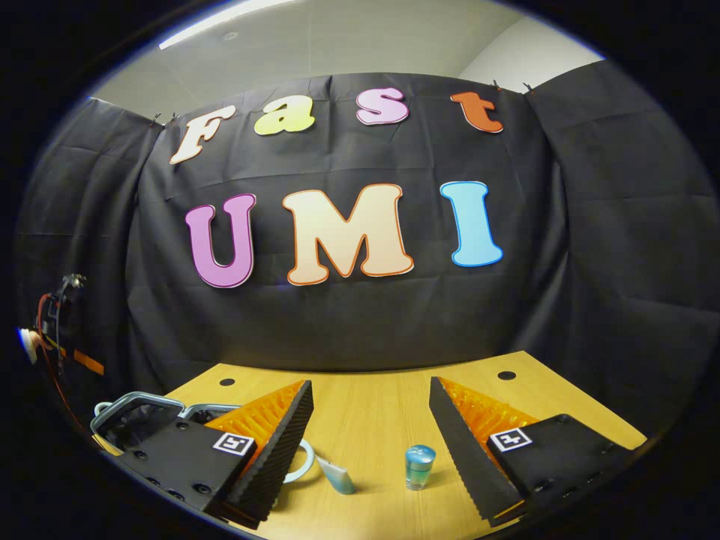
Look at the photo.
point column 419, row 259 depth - 704 millimeters
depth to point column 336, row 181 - 734 millimeters
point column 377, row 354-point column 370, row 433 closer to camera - Point column 370, row 433
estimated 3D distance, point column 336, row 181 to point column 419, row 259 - 388 millimeters
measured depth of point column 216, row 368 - 741 millimeters
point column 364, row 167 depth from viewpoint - 741 millimeters
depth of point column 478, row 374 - 616 millimeters
